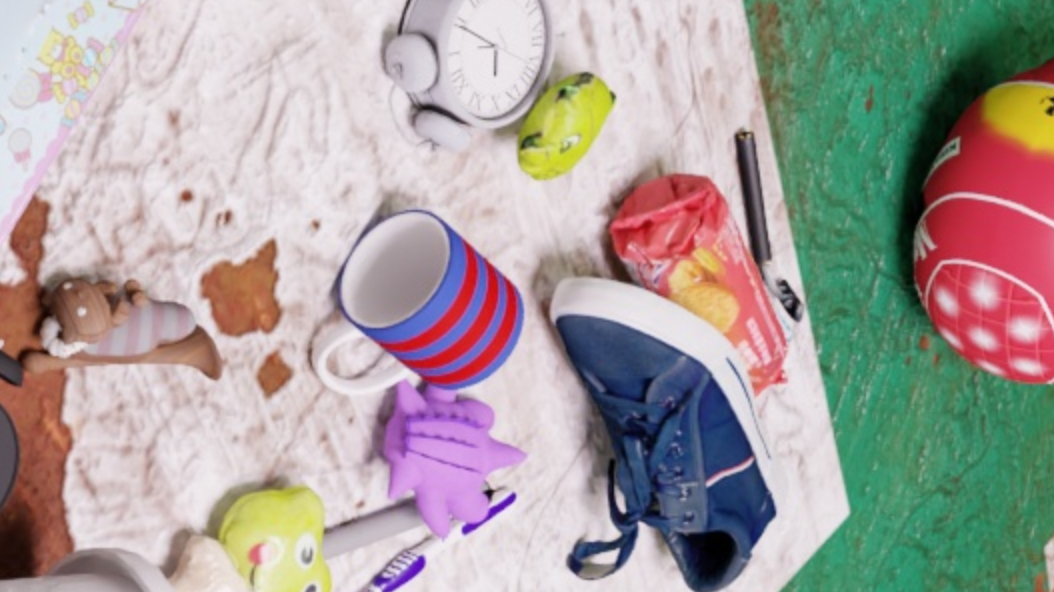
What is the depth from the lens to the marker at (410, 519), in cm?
108.4
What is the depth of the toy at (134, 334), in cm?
89.7
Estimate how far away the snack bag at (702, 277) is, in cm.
118.2
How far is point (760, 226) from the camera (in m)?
1.246
